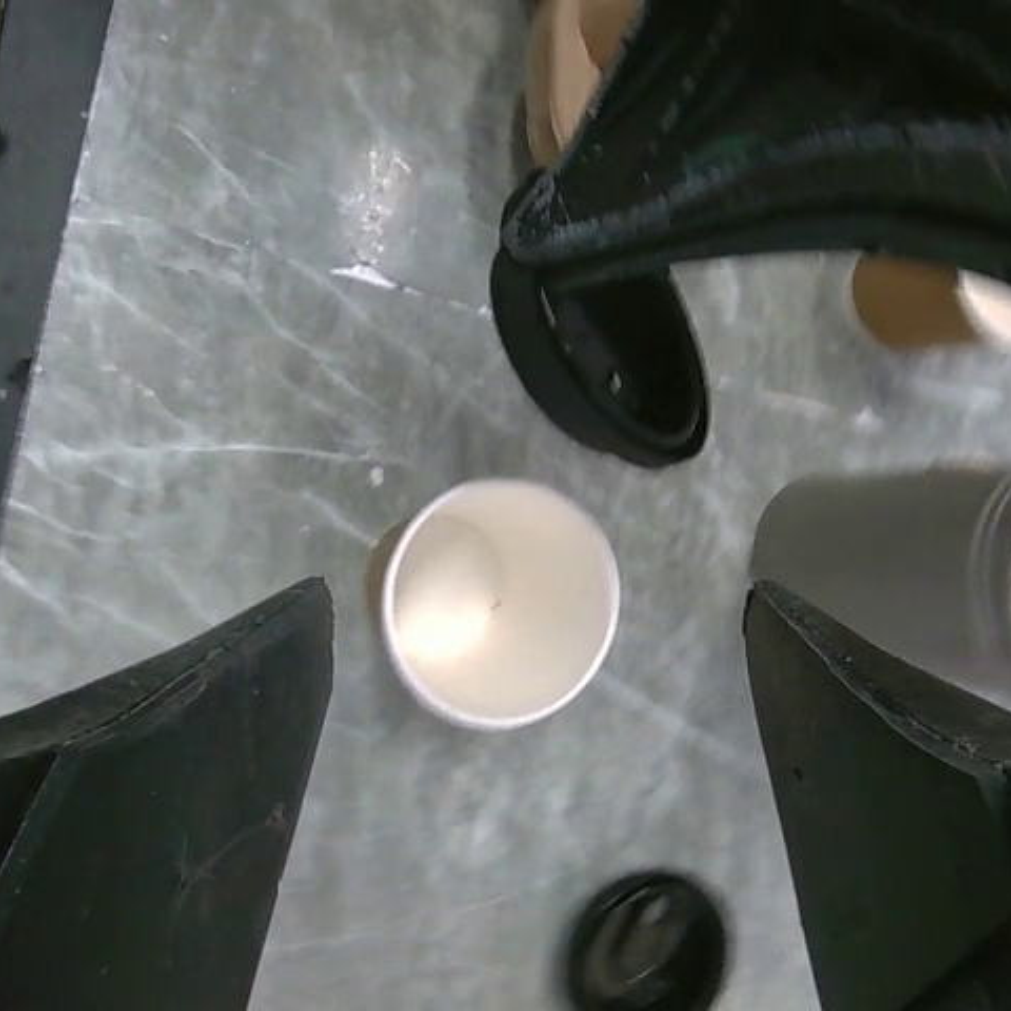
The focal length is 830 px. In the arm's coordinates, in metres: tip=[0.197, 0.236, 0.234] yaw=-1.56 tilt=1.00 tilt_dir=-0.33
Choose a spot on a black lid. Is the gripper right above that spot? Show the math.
Black lid: pixel (647, 938)
Spot straight below the gripper: (312, 565)
Offset right in the picture ≈ 0.165 m
Offset up in the picture ≈ -0.190 m
Picture right, in the arm's axes = (cos(yaw), sin(yaw)) = (cos(-1.56), sin(-1.56)) = (0.011, -1.000)
Picture up, in the arm's axes = (-sin(yaw), cos(yaw)) = (1.000, 0.011)
Move = offset right × picture right + offset up × picture up = 0.165 × (0.011, -1.000) + (-0.190) × (1.000, 0.011) = (-0.188, -0.167) m
Goal = tip + move = (0.197, 0.236) + (-0.188, -0.167) = (0.009, 0.069) m
Distance to move = √((-0.188)² + (-0.167)²) = 0.251 m
Lined up (within 0.02 m)? 0.251 ≥ 0.02, so no
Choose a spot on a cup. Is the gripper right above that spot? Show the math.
Cup: pixel (915, 306)
Spot straight below the gripper: (312, 565)
Offset right in the picture ≈ 0.301 m
Offset up in the picture ≈ 0.136 m
Picture right, in the arm's axes = (cos(yaw), sin(yaw)) = (cos(-1.56), sin(-1.56)) = (0.011, -1.000)
Picture up, in the arm's axes = (-sin(yaw), cos(yaw)) = (1.000, 0.011)
Move = offset right × picture right + offset up × picture up = 0.301 × (0.011, -1.000) + 0.136 × (1.000, 0.011) = (0.139, -0.300) m
Goal = tip + move = (0.197, 0.236) + (0.139, -0.300) = (0.336, -0.064) m
Distance to move = √(0.139² + (-0.300)²) = 0.331 m
Lined up (within 0.02 m)? 0.331 ≥ 0.02, so no
